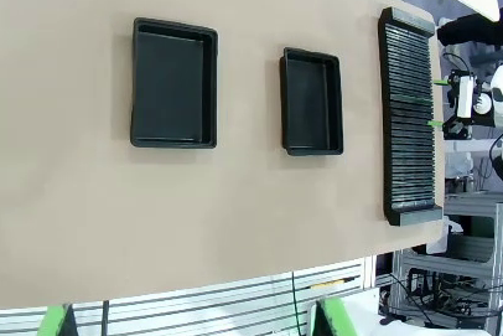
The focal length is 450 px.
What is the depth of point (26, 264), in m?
0.58
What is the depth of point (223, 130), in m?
0.72
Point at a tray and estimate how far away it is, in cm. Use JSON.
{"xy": [175, 56], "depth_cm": 67.9}
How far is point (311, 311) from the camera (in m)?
1.00
